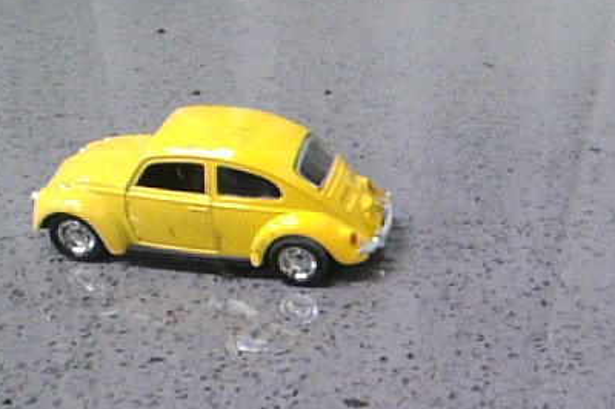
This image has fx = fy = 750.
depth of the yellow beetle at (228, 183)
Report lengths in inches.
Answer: 9
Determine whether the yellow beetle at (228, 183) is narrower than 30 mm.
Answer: Nope
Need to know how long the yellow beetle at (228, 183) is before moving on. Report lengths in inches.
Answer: 4
